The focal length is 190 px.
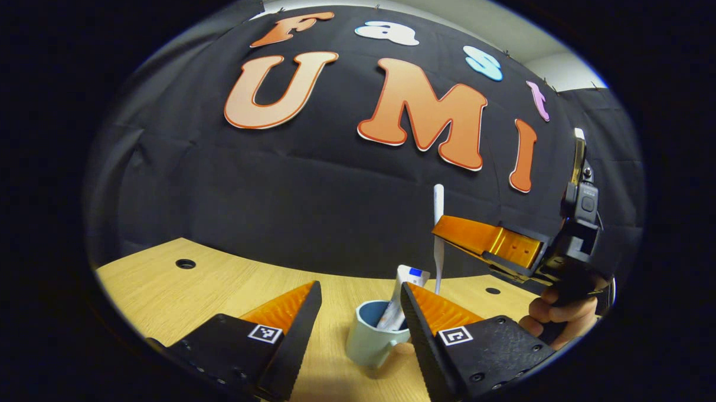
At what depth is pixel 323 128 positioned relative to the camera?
1.419 feet

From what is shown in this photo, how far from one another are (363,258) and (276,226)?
9.87 inches

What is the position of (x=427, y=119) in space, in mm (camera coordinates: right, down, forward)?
(192, -258, 457)

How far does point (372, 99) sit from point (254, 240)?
533mm

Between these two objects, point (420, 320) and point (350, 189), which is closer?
point (420, 320)

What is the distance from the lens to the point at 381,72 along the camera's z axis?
1.397ft

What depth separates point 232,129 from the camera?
398mm

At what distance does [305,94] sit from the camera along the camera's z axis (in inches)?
16.14

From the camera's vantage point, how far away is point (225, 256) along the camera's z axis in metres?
0.42

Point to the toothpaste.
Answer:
(394, 310)

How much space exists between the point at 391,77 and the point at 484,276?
2.835ft

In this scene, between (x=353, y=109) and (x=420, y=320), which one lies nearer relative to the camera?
(x=420, y=320)

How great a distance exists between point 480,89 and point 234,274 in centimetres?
102.2

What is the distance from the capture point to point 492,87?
0.47m

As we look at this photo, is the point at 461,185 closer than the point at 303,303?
No

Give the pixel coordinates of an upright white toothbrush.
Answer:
[438, 212]

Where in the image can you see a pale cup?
[371, 339]

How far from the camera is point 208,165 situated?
401 mm

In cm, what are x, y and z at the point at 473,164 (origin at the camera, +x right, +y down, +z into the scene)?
(35.8, -12.9, 49.7)

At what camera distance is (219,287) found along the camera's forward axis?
28.4 centimetres

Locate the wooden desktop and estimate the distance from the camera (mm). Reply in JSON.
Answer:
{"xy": [218, 283], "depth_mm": 294}
